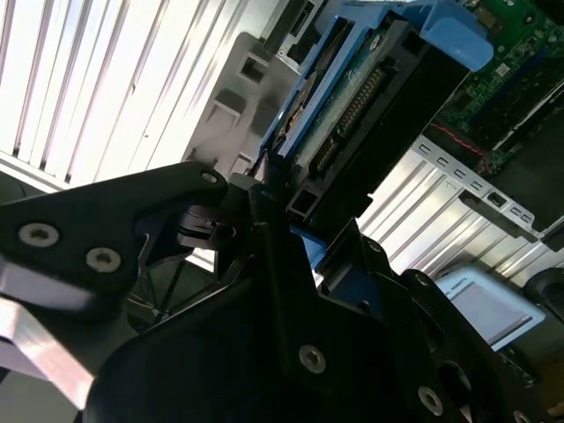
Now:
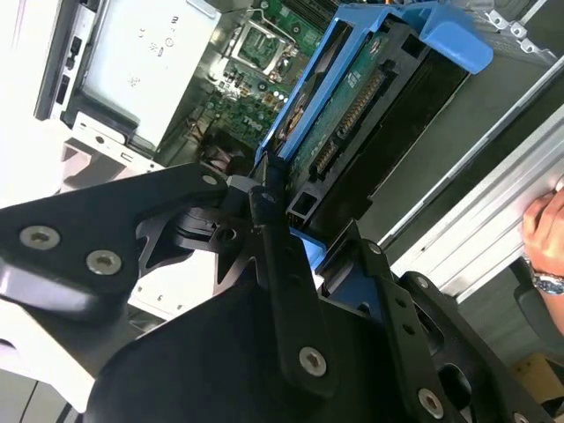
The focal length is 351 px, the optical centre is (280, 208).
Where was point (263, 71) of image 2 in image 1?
hidden
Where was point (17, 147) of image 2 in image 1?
[146, 110]
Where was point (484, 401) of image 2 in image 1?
on the gripper
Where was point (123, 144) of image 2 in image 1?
hidden
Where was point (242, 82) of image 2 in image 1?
hidden
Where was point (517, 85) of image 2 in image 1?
out of view
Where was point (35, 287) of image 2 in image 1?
moved
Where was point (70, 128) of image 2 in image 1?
[299, 63]
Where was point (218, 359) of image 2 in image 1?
on the gripper
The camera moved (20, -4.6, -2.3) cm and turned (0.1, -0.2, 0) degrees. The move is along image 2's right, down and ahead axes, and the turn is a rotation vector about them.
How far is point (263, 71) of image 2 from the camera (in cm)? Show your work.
In image 1: hidden, so can't triangulate
Depth ~ 41.5 cm
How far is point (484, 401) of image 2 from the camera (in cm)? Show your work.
In image 1: it moves with the camera, so can't triangulate
Depth ~ 8.7 cm
